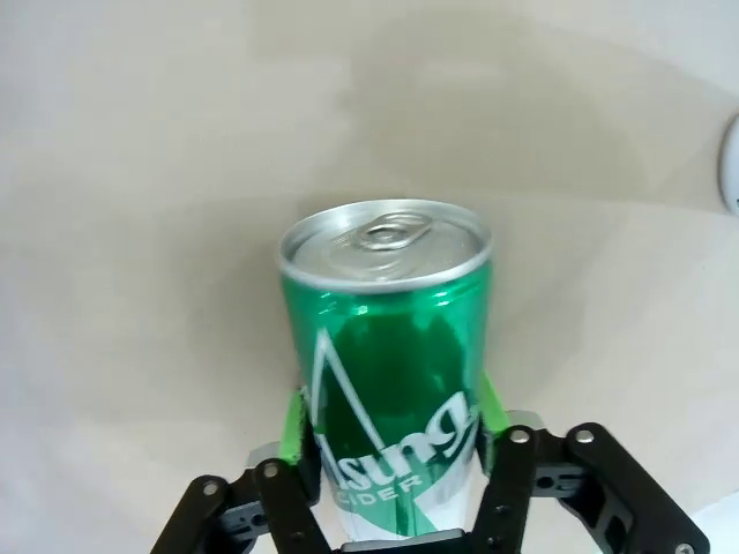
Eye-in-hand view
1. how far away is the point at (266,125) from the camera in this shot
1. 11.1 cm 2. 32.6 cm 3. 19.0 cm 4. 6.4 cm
1
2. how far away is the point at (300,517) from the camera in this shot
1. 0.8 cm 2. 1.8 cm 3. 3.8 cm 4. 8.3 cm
4
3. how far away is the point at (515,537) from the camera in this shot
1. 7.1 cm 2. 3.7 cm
1
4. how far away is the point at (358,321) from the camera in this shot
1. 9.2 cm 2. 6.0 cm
1
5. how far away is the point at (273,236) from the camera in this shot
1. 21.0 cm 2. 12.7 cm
2
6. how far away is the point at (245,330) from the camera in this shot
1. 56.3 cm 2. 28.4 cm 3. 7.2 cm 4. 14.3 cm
4
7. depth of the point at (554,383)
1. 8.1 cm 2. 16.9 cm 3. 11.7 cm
2
